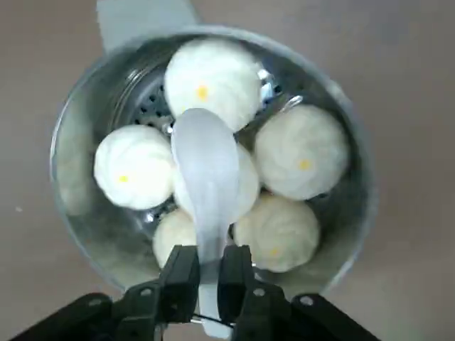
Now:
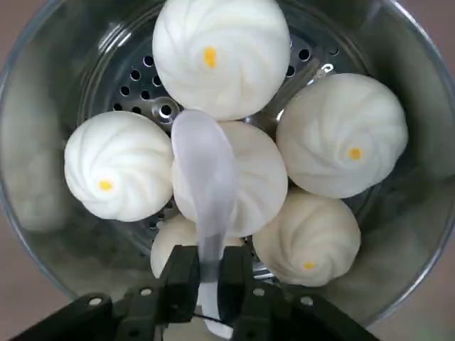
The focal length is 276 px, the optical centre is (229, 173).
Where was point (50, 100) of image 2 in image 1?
[90, 116]
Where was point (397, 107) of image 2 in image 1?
[338, 132]
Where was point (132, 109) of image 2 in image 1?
[147, 124]
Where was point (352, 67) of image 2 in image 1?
[313, 101]
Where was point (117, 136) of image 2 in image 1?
[135, 143]
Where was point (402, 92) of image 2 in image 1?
[343, 122]
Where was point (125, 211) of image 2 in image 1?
[136, 201]
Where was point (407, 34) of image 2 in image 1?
[326, 86]
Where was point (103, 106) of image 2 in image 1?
[126, 121]
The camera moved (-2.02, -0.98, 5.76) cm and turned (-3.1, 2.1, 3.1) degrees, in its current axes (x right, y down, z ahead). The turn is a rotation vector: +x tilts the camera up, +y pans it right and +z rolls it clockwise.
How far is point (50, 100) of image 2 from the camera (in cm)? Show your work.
Match in image 1: (90, 116)
Lens distortion: small
Without the rotation = (90, 116) rotated by (3.1, -2.1, -3.1) degrees = (72, 107)
Parallax in x = 72 − 50 = 22 px
Pixels from centre = 72 − 229 = -157 px
Depth = (focal length × move right − pixels from centre × move ahead) ÷ parallax = (276 × (-2.02) − (-157) × 5.76) ÷ 22 = (-557.52 − (-904.32)) ÷ 22 = 346.8 ÷ 22 = 15.8 cm
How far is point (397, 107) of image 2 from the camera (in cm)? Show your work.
Match in image 1: (338, 132)
Lens distortion: small
Without the rotation = (338, 132) rotated by (3.1, -2.1, -3.1) degrees = (325, 112)
Parallax in x = 325 − 397 = -72 px
Pixels from centre = 325 − 229 = 96 px
Depth = (focal length × move right − pixels from centre × move ahead) ÷ parallax = (276 × (-2.02) − 96 × 5.76) ÷ (-72) = (-557.52 − 552.96) ÷ (-72) = -1110.48 ÷ (-72) = 15.4 cm
